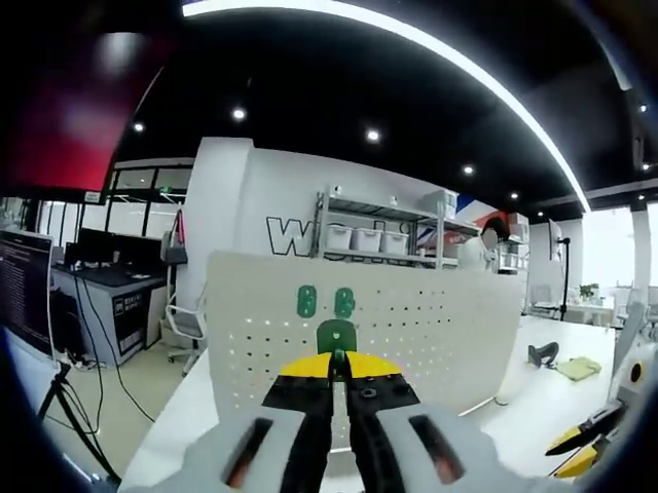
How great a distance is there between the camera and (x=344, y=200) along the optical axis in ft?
7.658

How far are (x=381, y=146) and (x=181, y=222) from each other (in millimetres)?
2851

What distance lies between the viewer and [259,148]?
103.59 inches

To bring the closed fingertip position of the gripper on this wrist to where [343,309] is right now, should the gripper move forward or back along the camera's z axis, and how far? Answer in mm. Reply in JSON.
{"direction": "forward", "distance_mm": 174}

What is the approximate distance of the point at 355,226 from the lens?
2.921m

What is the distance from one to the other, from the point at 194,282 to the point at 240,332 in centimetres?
236.4

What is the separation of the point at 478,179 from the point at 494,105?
6.217 ft

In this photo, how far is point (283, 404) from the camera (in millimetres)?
62

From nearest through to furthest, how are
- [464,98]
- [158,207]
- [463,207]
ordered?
1. [464,98]
2. [158,207]
3. [463,207]

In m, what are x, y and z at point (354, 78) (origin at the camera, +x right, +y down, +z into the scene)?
(0.209, -1.853, 1.782)

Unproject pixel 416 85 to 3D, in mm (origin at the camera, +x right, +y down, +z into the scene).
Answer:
(892, -1797, 1724)

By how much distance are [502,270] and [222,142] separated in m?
4.757

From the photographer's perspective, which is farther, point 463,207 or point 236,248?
point 463,207

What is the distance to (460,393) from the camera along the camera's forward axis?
0.359 metres

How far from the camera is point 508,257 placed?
3.015 metres

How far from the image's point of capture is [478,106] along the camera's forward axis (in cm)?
172.2

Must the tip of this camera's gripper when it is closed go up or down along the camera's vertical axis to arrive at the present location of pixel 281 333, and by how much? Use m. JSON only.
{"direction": "down", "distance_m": 0.062}

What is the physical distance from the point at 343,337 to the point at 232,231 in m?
2.429

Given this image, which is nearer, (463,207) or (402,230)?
(402,230)

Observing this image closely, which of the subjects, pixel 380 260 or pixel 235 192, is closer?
pixel 235 192

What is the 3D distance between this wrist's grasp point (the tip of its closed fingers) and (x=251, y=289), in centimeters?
18.1

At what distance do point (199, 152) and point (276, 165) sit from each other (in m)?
1.063

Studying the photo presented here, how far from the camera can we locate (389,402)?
0.056 m

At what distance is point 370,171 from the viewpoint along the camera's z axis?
9.878 ft

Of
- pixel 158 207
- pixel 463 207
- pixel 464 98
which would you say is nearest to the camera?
pixel 464 98

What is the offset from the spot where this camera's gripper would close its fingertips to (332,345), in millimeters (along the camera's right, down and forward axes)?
(1, 7, 0)

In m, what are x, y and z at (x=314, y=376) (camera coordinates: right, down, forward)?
(-0.009, 0.055, 0.084)
